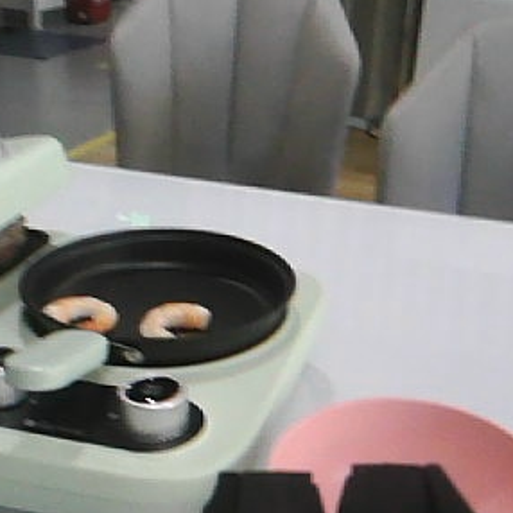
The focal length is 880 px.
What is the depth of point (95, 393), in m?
0.45
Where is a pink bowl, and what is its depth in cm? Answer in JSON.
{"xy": [497, 472], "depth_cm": 43.4}
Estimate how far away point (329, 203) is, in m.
0.92
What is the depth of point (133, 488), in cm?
39.5
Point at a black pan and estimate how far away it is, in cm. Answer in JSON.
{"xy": [142, 269], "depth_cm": 59.4}
